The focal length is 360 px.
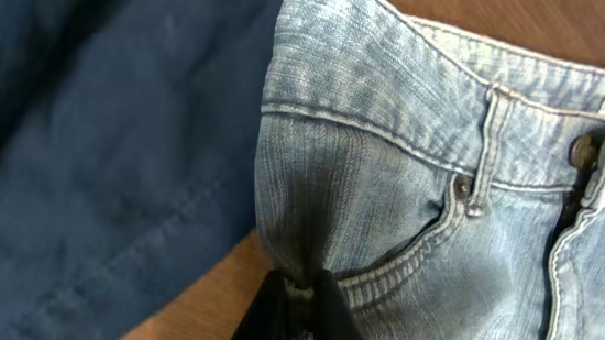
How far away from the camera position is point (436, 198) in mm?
163

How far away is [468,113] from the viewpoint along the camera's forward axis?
159mm

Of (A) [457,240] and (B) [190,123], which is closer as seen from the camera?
(B) [190,123]

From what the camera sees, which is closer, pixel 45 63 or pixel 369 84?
pixel 45 63

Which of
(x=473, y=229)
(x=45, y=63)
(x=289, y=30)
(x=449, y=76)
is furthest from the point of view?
(x=473, y=229)

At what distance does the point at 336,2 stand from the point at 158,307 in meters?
0.13

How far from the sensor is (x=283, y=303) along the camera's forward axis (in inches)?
3.14

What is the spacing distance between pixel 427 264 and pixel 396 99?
0.08 metres

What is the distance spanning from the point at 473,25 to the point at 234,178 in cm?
12.4

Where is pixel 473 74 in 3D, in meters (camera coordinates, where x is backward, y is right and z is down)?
(-0.157, 0.076, -0.043)

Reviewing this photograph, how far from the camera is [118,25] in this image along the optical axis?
0.332 feet

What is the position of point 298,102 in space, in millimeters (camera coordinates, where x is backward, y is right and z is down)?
(-128, -1, -24)

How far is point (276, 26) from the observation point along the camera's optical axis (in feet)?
0.40

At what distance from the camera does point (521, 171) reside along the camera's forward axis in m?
0.17

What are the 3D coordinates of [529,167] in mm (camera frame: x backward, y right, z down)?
(-176, 113, -1)

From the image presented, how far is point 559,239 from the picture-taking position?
0.645ft

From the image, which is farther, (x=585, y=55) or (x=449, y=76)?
(x=585, y=55)

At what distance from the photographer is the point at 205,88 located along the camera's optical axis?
11.5 centimetres

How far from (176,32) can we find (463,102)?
0.12 metres

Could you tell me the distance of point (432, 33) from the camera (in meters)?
0.15

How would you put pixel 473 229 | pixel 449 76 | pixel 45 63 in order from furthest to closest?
pixel 473 229 > pixel 449 76 > pixel 45 63

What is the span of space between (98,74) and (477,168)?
15.7 cm

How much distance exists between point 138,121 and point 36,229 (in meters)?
0.04
